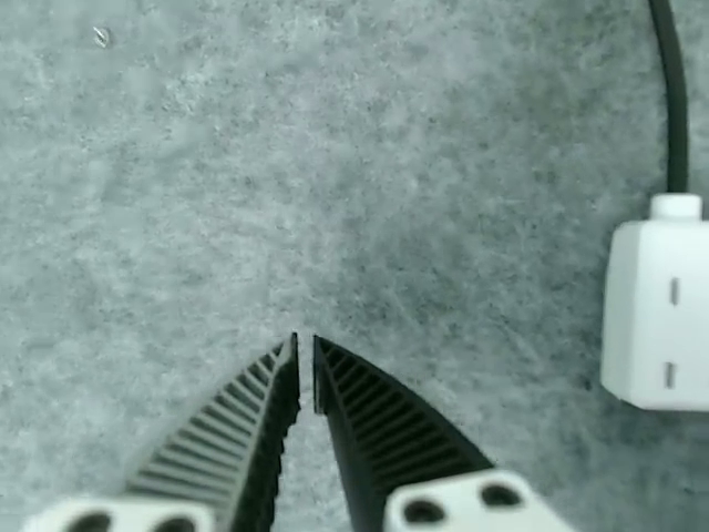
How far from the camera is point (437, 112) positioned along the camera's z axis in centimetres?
15.1

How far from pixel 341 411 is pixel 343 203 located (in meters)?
0.073

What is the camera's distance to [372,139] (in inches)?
6.00

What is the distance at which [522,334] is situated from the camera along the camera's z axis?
0.147 meters

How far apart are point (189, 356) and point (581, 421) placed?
11.9 centimetres

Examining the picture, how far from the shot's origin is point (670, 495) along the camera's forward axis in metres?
0.143

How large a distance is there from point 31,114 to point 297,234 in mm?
96

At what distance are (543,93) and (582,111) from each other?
1.2 cm

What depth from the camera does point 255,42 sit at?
0.157 meters

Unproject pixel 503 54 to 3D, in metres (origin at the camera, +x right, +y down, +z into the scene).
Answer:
(0.045, -0.063, 0.150)

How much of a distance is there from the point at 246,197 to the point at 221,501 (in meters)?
0.099

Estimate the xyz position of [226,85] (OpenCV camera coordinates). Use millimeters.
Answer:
(-40, -57, 157)

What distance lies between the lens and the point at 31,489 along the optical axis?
16.2 cm

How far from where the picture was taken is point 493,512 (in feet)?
0.229

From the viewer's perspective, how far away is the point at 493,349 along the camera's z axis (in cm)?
14.8

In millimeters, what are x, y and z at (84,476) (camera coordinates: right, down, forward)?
(-86, 67, 160)

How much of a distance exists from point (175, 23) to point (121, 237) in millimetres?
70

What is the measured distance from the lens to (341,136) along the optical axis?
0.153 metres
